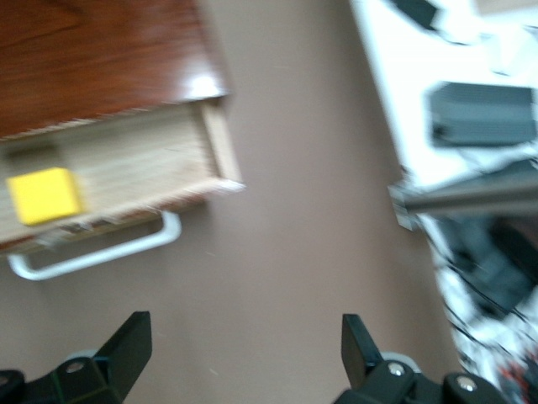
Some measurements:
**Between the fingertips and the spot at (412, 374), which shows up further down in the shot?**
the spot at (412, 374)

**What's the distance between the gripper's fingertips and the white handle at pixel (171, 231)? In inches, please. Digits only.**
9.6

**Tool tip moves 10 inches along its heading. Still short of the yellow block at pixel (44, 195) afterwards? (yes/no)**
no

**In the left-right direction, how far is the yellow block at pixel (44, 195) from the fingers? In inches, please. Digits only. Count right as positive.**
-8.9

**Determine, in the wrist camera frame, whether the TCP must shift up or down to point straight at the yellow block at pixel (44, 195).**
up

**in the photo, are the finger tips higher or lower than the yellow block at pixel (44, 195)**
lower

